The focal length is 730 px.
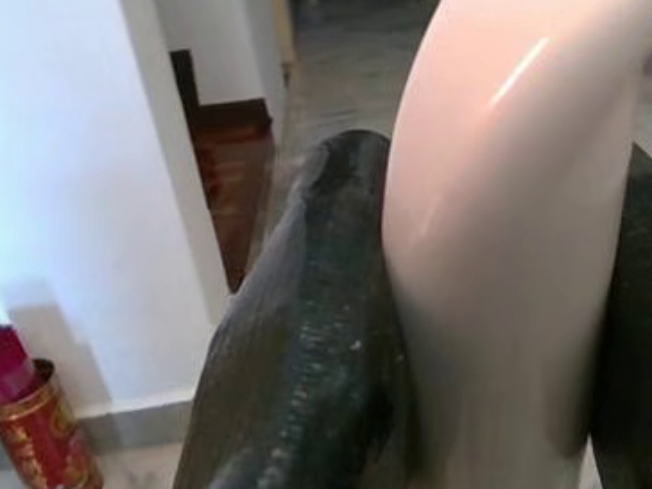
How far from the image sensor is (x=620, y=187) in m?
0.058

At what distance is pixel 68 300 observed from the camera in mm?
1080

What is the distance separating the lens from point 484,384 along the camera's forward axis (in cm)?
6.5

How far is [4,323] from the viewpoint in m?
1.102

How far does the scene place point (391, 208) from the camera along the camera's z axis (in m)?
0.064

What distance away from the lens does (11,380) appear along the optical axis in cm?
100.3

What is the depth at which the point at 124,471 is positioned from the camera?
117.8 cm

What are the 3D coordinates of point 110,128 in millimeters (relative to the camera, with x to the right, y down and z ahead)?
(-274, -152, 947)

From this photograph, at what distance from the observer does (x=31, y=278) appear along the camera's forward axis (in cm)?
106.2

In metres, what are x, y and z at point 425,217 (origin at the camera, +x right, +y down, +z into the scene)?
(0.008, -0.002, 0.059)

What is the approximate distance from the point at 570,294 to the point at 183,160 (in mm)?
1022

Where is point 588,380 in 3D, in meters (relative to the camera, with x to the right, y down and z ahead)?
(0.025, 0.013, 0.067)

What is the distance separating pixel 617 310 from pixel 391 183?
0.023 meters

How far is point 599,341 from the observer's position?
0.215 feet
